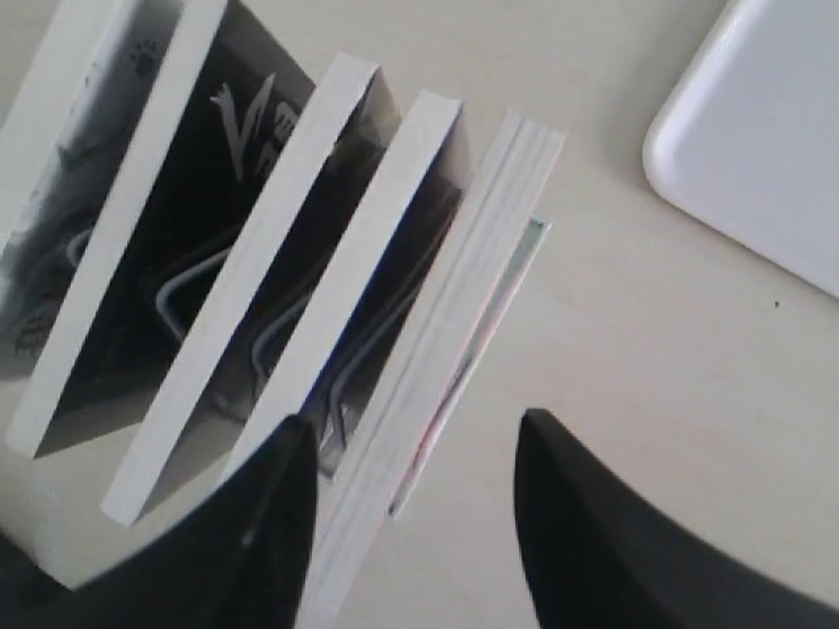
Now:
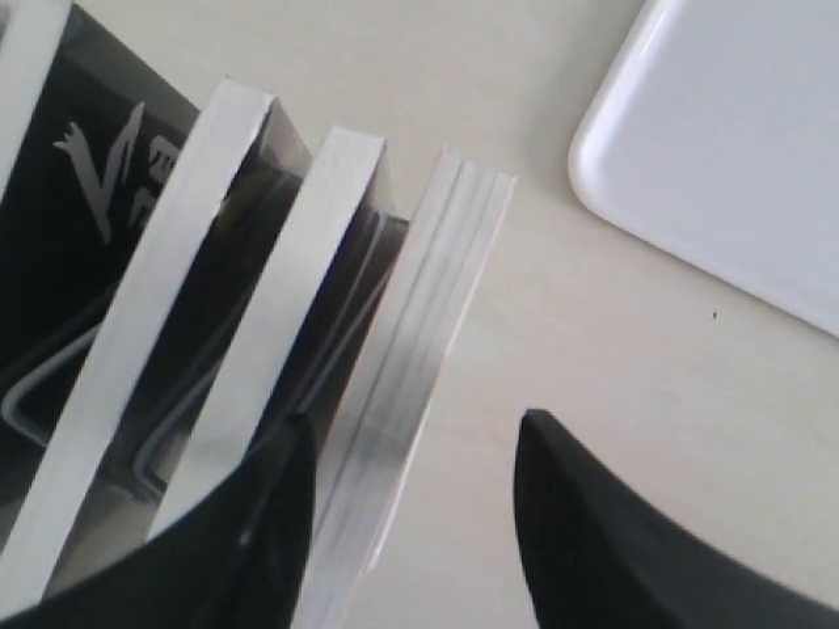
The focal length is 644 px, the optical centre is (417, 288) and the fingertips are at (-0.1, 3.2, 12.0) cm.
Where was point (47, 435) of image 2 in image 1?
[184, 333]
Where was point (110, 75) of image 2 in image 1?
[252, 51]
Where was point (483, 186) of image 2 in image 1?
[537, 143]
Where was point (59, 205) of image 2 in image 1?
[209, 147]
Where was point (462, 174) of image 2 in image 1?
[521, 132]
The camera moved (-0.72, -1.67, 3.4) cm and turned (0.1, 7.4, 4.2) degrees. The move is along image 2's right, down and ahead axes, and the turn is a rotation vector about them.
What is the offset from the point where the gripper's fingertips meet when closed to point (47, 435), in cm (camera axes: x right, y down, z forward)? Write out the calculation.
In image 1: (184, 333)
Lens distortion: small
With the camera's turn undone = (184, 333) rotated by (-0.1, -7.4, -4.2) degrees = (89, 358)
Parallax in y = 358 - 435 = -77 px
Pixels from centre = 358 - 288 = 70 px
Depth = (focal length · move down - pixels from centre · move ahead) / parallax = (644 · (-1.67) - 70 · 3.4) / (-77) = (-1075.48 - 238) / (-77) = -1313.48 / (-77) = 17.1 cm
Right of the camera = (x - centre x) · depth / focal length = (47 - 417) · 17.1 / 644 = -9.8 cm
Down from the camera = (y - centre y) · depth / focal length = (435 - 288) · 17.1 / 644 = 3.9 cm
Offset = (right, down, depth) - fingertips = (-9.8, 3.9, 17.1) - (-0.1, 3.2, 12.0) = (-9.7, 0.7, 5.1) cm
Between the fingers? no
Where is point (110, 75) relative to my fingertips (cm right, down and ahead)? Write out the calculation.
In image 1: (252, 51)
Lens distortion: small, but the point shifts too little to triangulate reliably
Depth ≈ 15.5 cm
Right of the camera = (x - centre x) · depth / focal length = (110 - 417) · 15.5 / 644 = -7.4 cm
Down from the camera = (y - centre y) · depth / focal length = (75 - 288) · 15.5 / 644 = -5.1 cm
Offset = (right, down, depth) - fingertips = (-7.4, -5.1, 15.5) - (-0.1, 3.2, 12.0) = (-7.3, -8.3, 3.5) cm
Between the fingers? no
